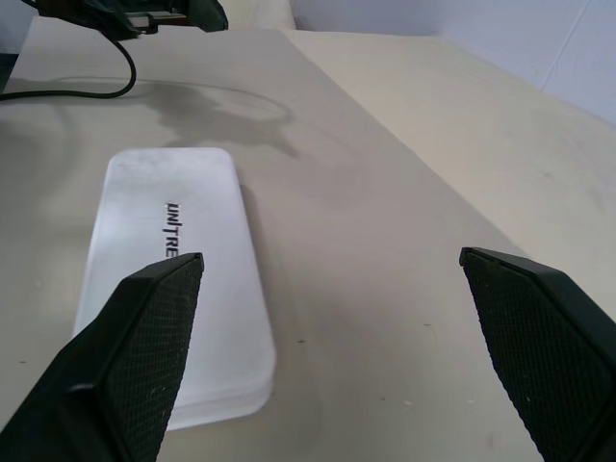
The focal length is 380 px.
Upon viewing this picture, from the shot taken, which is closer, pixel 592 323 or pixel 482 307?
pixel 592 323

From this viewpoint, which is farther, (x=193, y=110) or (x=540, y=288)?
(x=193, y=110)

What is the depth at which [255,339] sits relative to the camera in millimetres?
180

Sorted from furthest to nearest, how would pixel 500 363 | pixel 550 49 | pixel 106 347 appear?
pixel 550 49, pixel 500 363, pixel 106 347

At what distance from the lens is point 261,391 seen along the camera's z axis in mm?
169

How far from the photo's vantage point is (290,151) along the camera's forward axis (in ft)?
1.188

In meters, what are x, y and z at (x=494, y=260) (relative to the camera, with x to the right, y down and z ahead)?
(0.044, 0.007, 0.087)

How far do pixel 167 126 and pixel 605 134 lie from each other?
59.6cm

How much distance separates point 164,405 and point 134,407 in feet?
0.038

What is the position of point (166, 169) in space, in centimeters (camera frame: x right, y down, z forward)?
(-9.7, -4.3, 26.7)

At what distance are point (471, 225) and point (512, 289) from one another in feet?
0.863

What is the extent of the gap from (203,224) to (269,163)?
12.5 centimetres

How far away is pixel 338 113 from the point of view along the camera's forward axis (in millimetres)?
444

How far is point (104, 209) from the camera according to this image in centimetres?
22.8

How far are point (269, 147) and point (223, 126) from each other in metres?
0.056

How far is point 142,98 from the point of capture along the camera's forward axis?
0.399m

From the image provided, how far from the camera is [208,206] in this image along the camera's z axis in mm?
246

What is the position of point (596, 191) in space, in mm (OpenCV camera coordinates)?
(317, -43, 406)

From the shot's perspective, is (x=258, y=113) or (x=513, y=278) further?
(x=258, y=113)

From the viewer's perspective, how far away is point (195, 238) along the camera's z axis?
22.4 cm

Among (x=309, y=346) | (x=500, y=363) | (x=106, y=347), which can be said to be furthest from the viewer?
(x=309, y=346)

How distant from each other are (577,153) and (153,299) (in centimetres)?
56.5

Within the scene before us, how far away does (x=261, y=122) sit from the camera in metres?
0.396
